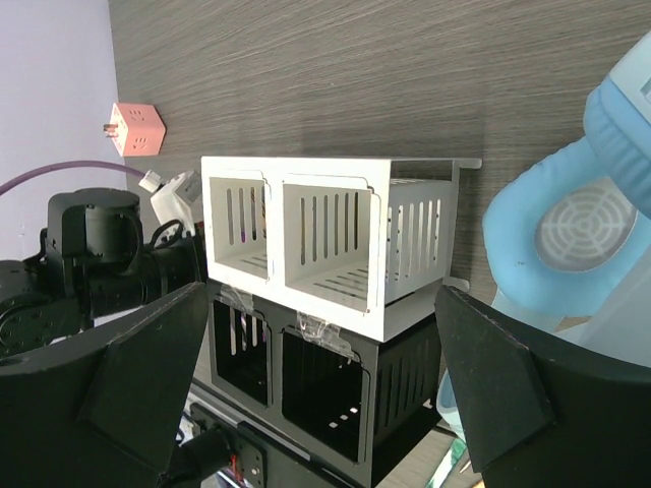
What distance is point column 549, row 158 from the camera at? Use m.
I'd estimate 0.232 meters.
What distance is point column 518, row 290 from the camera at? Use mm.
Approximately 239 millimeters.
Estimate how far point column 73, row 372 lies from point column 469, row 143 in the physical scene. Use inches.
I get 12.0 inches.
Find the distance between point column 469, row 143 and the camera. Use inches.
Looks like 12.3 inches.
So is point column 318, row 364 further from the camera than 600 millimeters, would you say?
No.
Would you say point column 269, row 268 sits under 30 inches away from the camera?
Yes.
